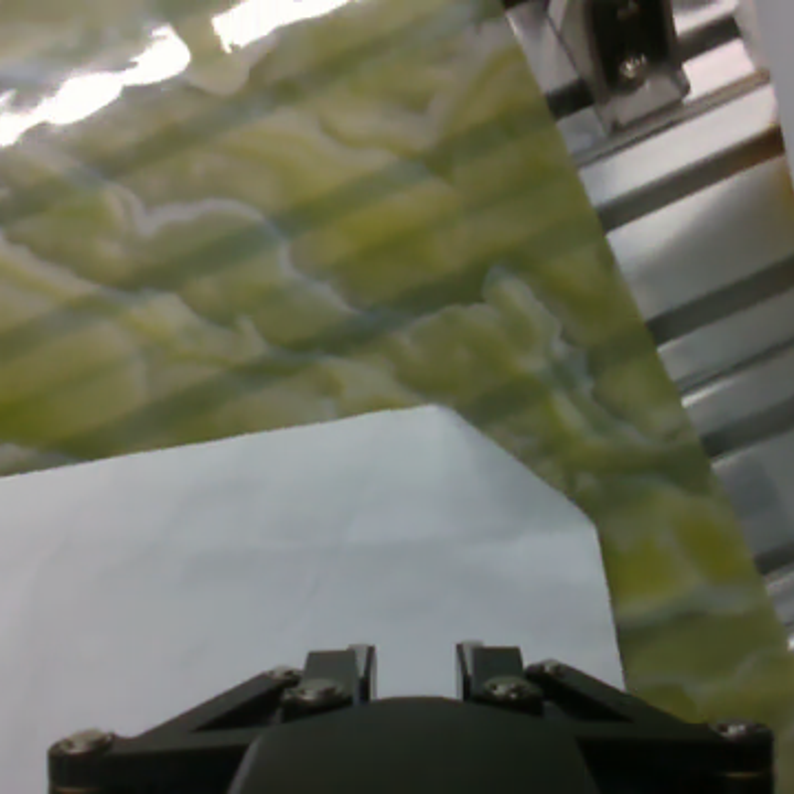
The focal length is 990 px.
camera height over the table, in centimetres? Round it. About 31 cm
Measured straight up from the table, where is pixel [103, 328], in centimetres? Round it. About 0 cm
